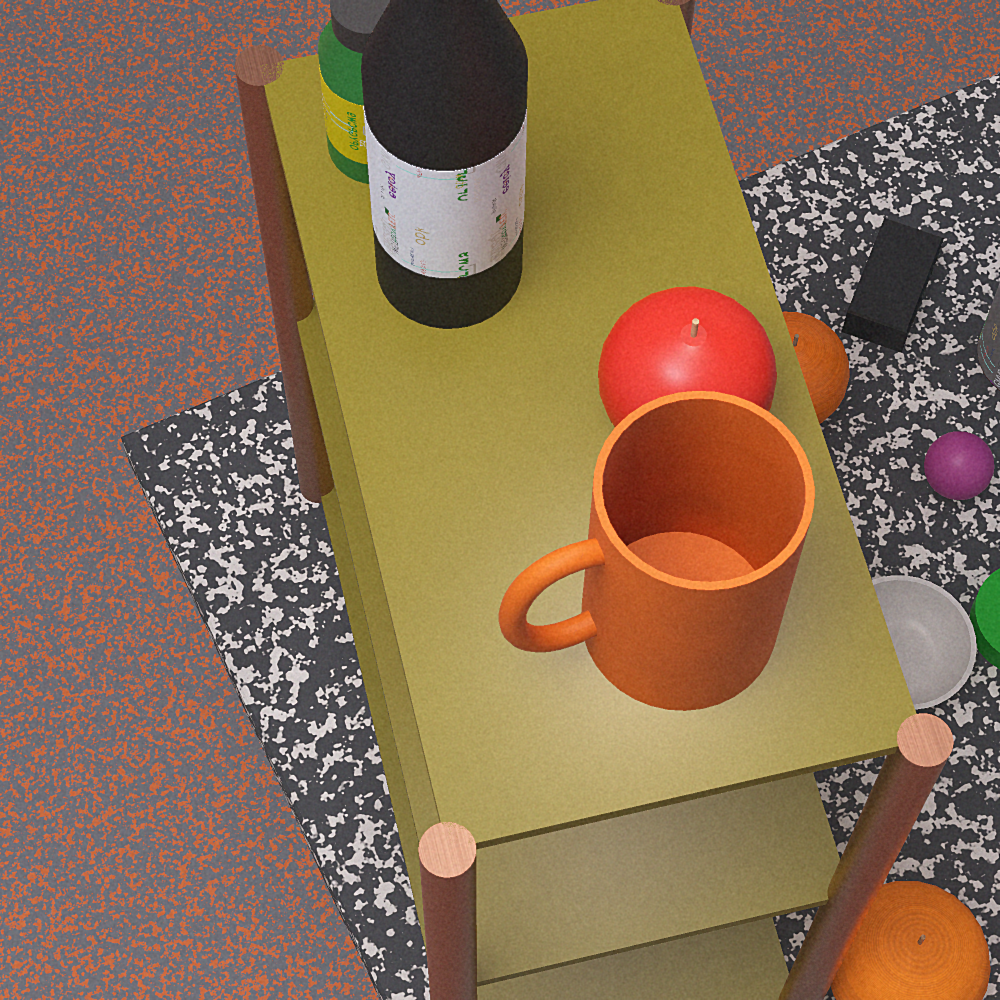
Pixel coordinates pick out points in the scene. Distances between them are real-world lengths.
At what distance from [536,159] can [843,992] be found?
0.476 m

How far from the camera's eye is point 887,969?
121.1 cm

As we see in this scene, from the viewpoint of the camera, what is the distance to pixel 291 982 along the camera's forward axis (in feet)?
7.013

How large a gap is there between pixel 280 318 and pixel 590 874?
324 millimetres

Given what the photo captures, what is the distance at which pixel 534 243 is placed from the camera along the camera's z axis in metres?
0.997

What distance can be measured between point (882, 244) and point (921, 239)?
24 millimetres

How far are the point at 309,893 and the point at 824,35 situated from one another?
1076 mm

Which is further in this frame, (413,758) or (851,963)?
(851,963)

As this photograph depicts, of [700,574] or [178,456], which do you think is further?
[178,456]

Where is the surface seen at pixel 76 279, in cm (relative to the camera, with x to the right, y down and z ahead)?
(-42.8, -22.3, 244.7)

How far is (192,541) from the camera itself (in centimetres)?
139.1

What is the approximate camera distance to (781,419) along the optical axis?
37.90 inches

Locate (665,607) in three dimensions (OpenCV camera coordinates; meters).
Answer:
(0.056, 0.037, 0.826)

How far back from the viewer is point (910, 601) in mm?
1364

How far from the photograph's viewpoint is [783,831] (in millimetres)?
1099

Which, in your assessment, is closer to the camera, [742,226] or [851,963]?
[742,226]

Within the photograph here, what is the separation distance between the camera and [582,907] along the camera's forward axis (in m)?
1.083
